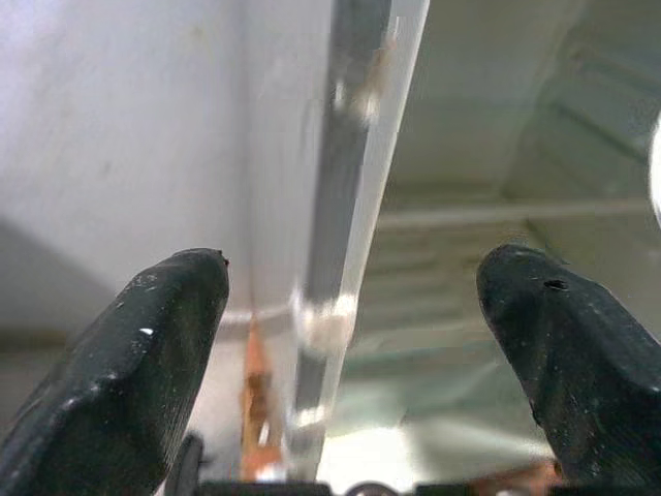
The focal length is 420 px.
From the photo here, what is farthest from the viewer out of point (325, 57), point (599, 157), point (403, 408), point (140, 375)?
point (403, 408)

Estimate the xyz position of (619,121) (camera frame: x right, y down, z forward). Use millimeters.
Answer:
(318, -144, 468)

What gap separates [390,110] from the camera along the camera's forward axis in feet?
0.516

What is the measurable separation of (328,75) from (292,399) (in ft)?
0.759

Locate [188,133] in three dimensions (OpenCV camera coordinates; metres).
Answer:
(-0.213, -0.170, 0.613)

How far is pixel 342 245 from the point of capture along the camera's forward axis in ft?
0.658

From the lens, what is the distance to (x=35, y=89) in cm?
54.6

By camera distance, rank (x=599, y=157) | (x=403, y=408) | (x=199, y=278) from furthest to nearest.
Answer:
1. (x=403, y=408)
2. (x=599, y=157)
3. (x=199, y=278)

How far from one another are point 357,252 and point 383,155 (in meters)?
0.055

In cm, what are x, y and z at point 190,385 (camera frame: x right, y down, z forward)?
(-2.7, 2.6, 8.0)

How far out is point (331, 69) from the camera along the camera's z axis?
5.54 inches

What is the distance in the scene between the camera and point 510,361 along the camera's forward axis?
0.091m

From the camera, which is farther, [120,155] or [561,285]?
[120,155]

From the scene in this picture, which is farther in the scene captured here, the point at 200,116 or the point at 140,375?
the point at 200,116

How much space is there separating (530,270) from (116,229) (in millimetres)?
748

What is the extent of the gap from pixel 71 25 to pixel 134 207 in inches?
10.71

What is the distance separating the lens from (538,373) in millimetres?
80

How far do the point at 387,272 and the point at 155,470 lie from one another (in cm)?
43.0

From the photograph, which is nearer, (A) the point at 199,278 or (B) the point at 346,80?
(A) the point at 199,278

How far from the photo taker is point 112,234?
2.348 feet

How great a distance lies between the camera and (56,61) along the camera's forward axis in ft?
1.726

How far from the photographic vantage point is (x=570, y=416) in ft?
0.232

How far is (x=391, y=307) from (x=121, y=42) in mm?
462
